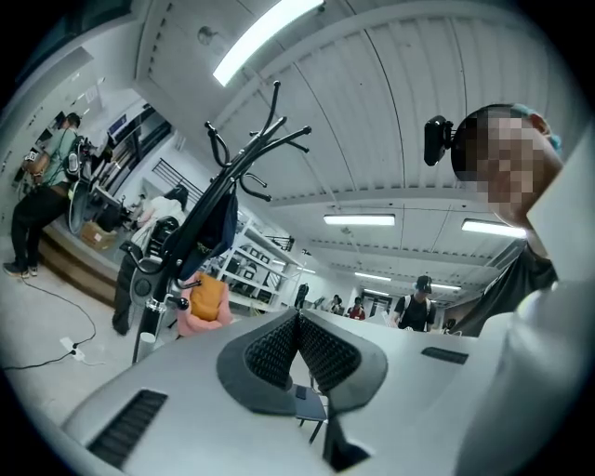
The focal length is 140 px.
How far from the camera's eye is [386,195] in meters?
1.723

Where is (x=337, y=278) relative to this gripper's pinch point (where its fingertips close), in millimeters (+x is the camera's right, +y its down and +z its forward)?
(1419, 1345, 4624)

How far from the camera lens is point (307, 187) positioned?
2411 mm

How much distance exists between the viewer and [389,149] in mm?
1262

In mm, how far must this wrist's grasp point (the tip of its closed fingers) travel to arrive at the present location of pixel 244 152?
425

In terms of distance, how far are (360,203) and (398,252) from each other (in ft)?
6.179

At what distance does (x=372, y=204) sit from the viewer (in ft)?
6.943

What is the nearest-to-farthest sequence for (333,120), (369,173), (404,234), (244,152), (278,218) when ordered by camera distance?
(244,152)
(333,120)
(369,173)
(404,234)
(278,218)

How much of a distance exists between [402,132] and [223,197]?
5.722ft

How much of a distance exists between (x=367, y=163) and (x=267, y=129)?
1621mm

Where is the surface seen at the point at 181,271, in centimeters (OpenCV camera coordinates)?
(-26.3, 7.4, 26.4)

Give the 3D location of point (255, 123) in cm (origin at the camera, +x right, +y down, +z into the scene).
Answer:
(-57.3, -157.9, 155.7)

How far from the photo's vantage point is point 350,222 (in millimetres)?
2164

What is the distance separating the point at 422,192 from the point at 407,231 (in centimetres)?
104.5

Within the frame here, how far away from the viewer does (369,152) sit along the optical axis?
1416 mm

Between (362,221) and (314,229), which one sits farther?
(314,229)

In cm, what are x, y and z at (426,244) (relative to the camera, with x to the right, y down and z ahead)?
(263.9, 10.9, 228.4)

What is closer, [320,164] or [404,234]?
[320,164]

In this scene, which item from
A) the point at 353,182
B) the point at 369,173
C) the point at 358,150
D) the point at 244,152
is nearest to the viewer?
the point at 244,152

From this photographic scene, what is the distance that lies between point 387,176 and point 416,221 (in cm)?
107.1

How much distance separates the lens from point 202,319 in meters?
1.277

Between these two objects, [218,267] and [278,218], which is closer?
[218,267]

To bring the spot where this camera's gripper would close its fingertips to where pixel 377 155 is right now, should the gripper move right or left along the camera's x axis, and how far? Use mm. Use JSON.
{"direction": "right", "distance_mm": 951}

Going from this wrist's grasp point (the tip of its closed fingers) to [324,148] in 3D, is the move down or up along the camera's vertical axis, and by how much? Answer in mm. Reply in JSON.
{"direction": "up", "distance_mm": 1220}

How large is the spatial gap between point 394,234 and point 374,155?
1.779 meters

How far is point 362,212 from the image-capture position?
2379mm

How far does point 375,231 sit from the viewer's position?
106.68 inches
